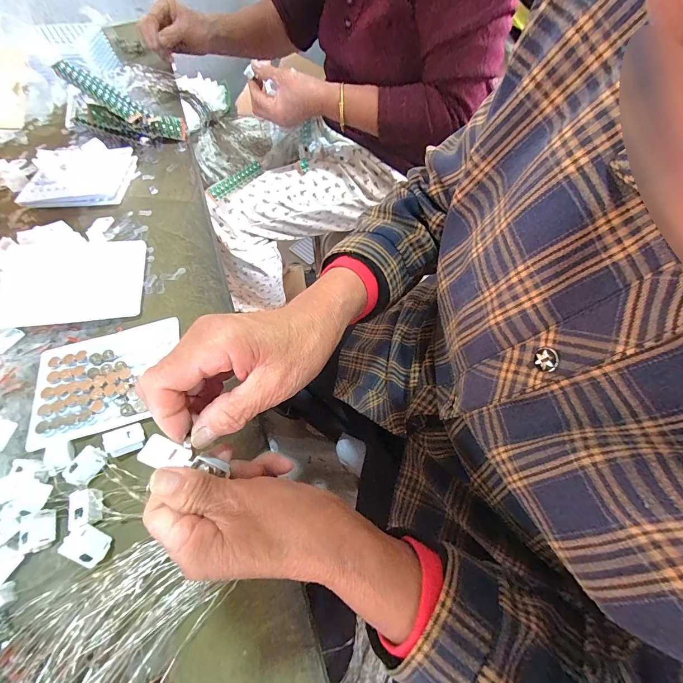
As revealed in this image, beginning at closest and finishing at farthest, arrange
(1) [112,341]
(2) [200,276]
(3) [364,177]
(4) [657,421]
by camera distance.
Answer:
(4) [657,421], (1) [112,341], (2) [200,276], (3) [364,177]

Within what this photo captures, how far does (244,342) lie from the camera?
189 millimetres

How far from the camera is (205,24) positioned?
0.584 m

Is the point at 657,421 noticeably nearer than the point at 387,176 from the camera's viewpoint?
Yes

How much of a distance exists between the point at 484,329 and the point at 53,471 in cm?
34.2

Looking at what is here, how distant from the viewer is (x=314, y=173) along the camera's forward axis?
610 millimetres

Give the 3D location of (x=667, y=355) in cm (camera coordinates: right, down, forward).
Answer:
(15.6, 0.7, 15.6)

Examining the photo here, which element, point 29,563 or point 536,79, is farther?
point 29,563

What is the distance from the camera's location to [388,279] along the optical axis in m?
0.293

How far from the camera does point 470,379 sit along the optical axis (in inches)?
9.26

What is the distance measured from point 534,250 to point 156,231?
40.9 cm

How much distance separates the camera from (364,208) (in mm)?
657

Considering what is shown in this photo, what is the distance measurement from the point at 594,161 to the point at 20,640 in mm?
428

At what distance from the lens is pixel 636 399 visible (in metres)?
0.165

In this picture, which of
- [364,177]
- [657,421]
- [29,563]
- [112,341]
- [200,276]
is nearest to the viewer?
[657,421]

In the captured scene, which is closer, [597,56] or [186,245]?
[597,56]

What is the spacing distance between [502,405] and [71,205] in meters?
0.558

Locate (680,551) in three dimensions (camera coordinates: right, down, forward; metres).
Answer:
(0.138, 0.086, 0.133)

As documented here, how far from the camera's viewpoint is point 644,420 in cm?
16.1

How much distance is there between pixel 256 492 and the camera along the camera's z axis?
7.47 inches

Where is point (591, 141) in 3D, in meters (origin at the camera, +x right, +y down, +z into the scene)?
(0.124, -0.099, 0.162)

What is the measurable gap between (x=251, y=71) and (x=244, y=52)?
0.230 m

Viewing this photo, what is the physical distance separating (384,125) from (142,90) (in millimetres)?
381
